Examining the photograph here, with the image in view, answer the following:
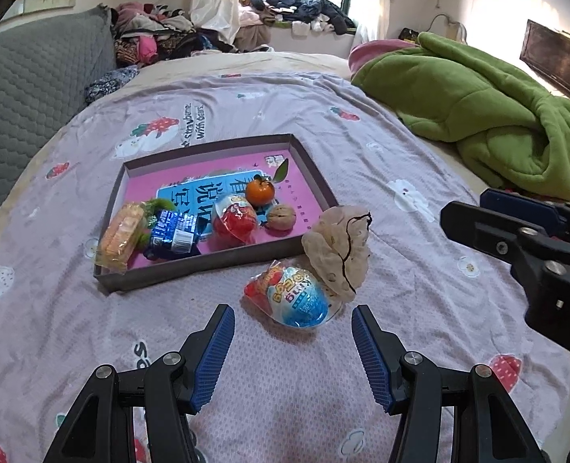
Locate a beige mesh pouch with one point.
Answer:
[338, 247]

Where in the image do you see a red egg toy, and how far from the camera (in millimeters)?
[235,217], 251 millimeters

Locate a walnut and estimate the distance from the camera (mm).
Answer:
(282, 218), 286 mm

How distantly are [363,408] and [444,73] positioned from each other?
725mm

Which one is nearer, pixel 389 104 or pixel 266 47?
pixel 389 104

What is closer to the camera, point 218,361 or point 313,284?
point 218,361

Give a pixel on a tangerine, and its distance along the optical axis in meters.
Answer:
(260, 192), 0.313 meters

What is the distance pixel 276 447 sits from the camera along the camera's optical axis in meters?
0.140

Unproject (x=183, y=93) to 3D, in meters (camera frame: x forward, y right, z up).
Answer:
(0.627, -0.311, 0.421)

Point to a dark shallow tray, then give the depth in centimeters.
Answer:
(215, 265), 25.6 centimeters

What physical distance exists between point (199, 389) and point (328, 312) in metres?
0.181

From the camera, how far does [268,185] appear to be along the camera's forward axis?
316mm

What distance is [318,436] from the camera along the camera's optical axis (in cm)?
14.8

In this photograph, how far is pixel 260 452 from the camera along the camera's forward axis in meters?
0.136

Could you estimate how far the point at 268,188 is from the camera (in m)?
0.315

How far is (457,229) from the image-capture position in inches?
3.68

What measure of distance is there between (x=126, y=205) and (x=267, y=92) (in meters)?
0.523

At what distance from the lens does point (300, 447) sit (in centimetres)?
14.0

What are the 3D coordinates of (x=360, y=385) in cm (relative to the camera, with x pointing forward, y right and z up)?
(17.9, 6.5, -13.3)

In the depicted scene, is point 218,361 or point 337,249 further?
point 337,249

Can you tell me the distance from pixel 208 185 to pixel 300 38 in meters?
2.670

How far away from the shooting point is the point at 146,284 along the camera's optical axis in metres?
0.240
